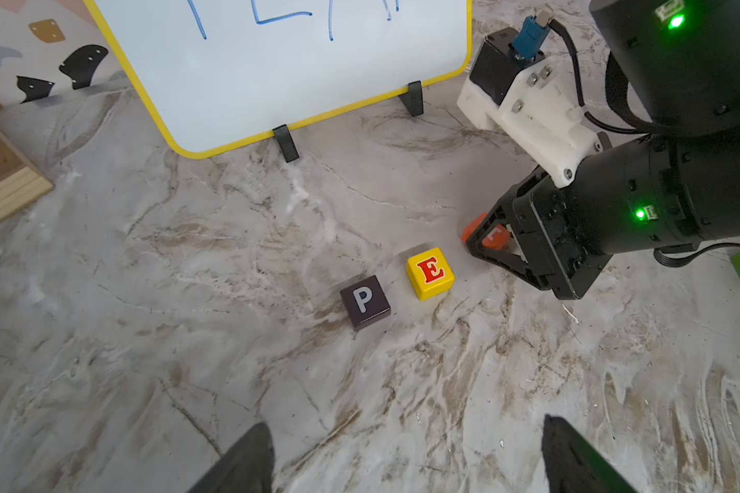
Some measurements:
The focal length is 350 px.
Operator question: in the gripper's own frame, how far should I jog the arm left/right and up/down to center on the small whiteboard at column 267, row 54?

11.9 cm to the left and 8.7 cm up

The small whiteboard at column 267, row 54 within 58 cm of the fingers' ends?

Yes

